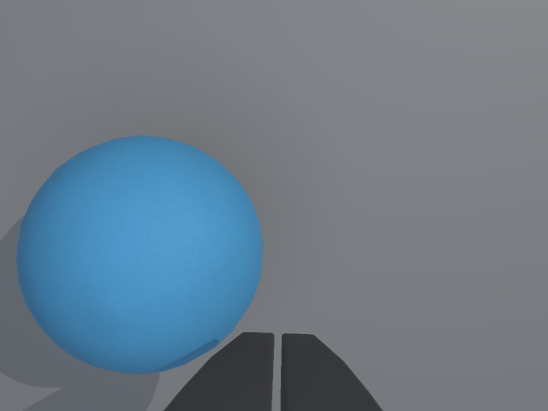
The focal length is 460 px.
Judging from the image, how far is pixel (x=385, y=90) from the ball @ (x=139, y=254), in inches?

I'd say 3.8 inches.

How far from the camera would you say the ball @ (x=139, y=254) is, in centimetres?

Depth: 10.0 centimetres.

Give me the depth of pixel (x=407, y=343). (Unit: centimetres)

Looks like 18.1 centimetres.

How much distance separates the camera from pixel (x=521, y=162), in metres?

It's about 0.159 metres away.

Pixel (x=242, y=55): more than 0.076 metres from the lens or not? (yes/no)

Yes

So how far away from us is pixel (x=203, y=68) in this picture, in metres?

It's about 0.150 metres away.

